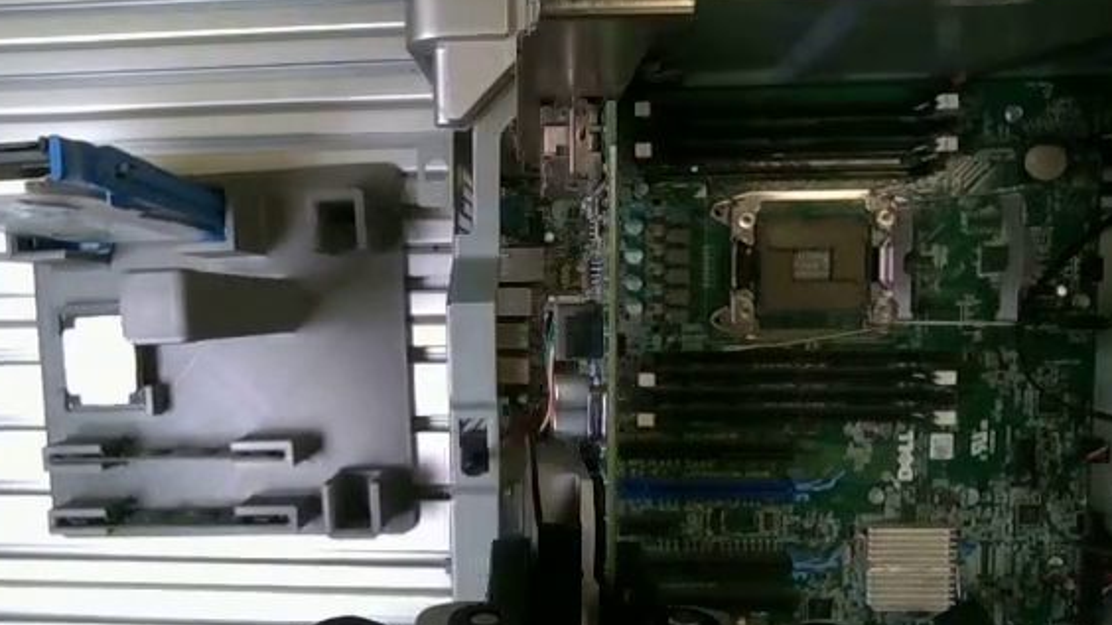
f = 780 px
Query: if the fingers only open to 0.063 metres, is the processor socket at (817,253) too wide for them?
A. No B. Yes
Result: B. Yes
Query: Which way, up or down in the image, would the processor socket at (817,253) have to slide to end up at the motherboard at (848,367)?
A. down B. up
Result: A. down
